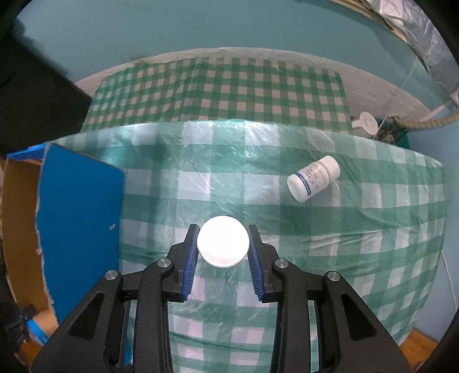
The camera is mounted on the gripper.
To shift the view from the pill bottle seen at <314, 178> toward the round white disc, should the camera pan left or right? Left
If a lamp at the camera lit two equally pale objects, which would get less light, the pill bottle seen at <314, 178> or the round white disc? The pill bottle
Moving the pill bottle seen at <314, 178> the least distance sideways to touch a side border, which border, right or left, would it touch? Right
